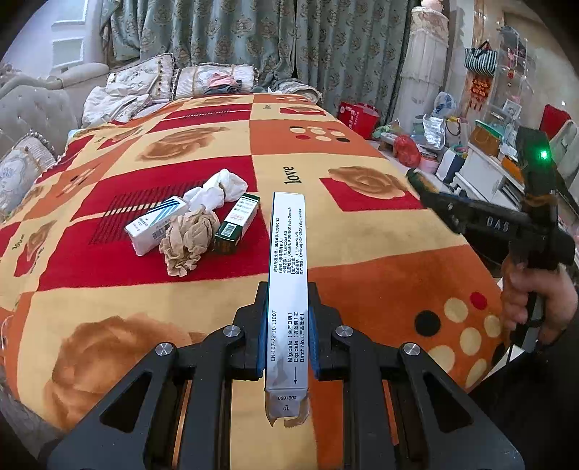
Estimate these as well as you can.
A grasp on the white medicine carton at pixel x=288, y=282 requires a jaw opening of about 2cm.
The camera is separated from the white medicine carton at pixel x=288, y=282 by 10cm.
